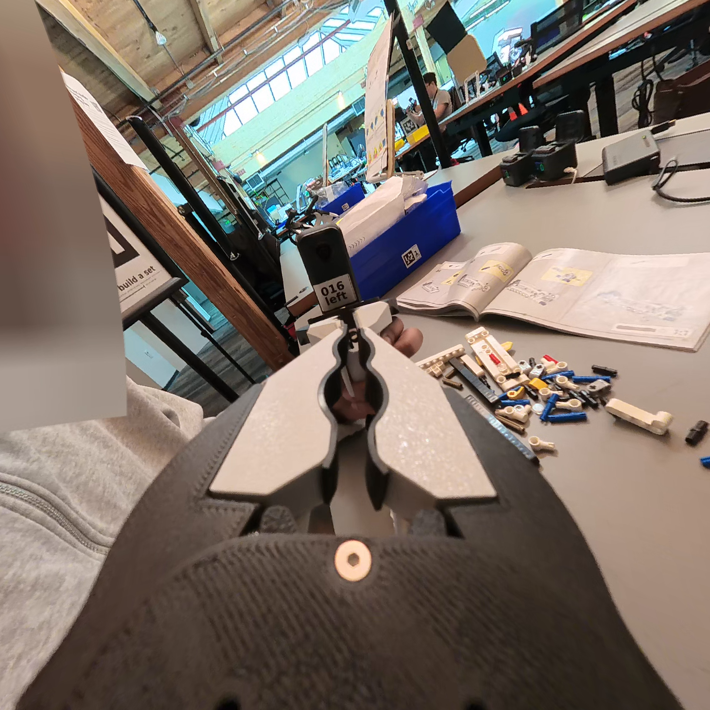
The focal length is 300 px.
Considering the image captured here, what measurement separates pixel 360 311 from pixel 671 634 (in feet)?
0.71

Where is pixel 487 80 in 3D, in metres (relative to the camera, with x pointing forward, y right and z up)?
(2.315, 1.030, 2.136)

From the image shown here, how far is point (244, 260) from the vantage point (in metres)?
2.20

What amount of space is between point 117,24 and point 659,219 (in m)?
5.49

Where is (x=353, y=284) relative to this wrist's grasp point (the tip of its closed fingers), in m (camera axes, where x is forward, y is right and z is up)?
(0.153, -0.001, 0.058)

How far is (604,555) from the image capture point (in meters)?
0.16

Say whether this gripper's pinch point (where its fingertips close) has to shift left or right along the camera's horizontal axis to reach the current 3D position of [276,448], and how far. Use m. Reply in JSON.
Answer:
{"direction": "left", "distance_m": 0.019}

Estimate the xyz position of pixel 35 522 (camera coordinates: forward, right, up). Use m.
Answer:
(0.181, -0.194, -0.102)

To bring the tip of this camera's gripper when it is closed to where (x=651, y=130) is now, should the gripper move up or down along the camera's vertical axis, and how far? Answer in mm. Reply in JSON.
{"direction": "up", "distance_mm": 351}

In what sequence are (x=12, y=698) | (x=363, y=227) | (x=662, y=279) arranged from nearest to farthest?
(x=12, y=698), (x=662, y=279), (x=363, y=227)

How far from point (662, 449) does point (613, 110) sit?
2.59m

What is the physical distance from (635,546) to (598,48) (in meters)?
2.22

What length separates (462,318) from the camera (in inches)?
15.80

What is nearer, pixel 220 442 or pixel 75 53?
pixel 220 442

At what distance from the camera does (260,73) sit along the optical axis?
4988mm

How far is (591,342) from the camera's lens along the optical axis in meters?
0.27

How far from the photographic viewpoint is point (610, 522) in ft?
0.56

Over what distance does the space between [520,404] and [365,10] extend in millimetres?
7169

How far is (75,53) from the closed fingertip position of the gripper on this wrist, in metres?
5.35

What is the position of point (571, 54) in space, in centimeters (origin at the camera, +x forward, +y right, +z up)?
(179.4, 130.7, 181.2)

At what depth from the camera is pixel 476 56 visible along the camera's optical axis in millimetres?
2052

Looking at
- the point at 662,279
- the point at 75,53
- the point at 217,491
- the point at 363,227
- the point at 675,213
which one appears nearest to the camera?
the point at 217,491

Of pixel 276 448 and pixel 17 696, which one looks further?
pixel 17 696

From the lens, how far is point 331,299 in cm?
31.0

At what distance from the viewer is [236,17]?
4.32m

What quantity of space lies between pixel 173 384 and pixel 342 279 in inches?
168.41

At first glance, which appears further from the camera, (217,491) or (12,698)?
(12,698)
